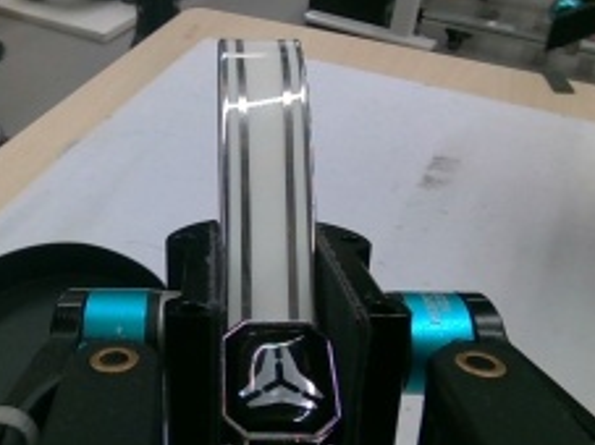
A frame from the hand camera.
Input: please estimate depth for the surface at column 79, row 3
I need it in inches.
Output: About 86.4 inches.
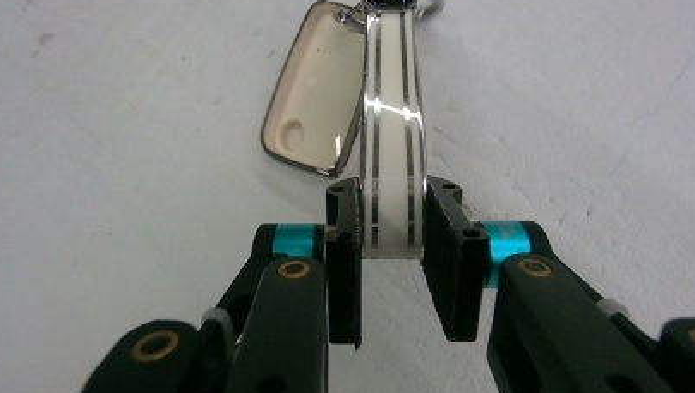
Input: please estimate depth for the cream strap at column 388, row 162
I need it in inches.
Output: About 3.6 inches.
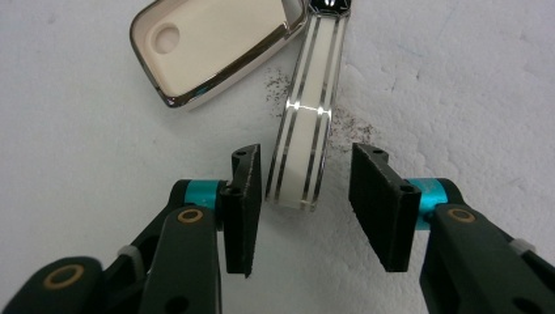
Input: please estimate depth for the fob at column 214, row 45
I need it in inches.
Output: About 4.5 inches.
